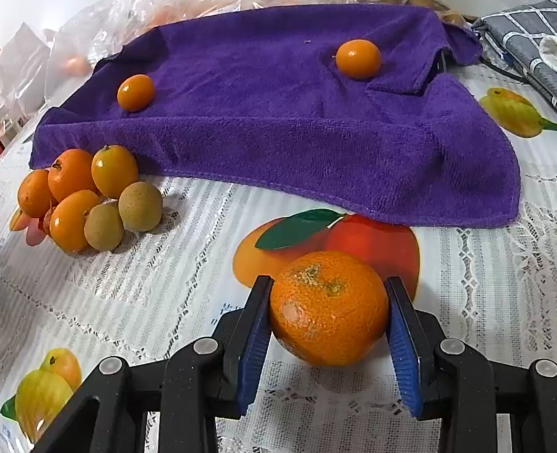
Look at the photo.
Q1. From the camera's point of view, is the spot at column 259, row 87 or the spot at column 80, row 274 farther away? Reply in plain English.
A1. Probably the spot at column 259, row 87.

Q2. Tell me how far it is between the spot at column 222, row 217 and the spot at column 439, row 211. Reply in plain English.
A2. Around 107 millimeters.

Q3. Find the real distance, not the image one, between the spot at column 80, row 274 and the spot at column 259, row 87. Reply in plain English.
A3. I get 184 millimeters.

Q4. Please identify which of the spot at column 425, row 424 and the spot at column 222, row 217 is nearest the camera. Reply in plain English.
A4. The spot at column 425, row 424 is closest.

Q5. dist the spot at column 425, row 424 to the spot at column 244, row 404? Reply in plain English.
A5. Approximately 66 millimeters.

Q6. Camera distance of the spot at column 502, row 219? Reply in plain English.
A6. That's 124 millimeters.

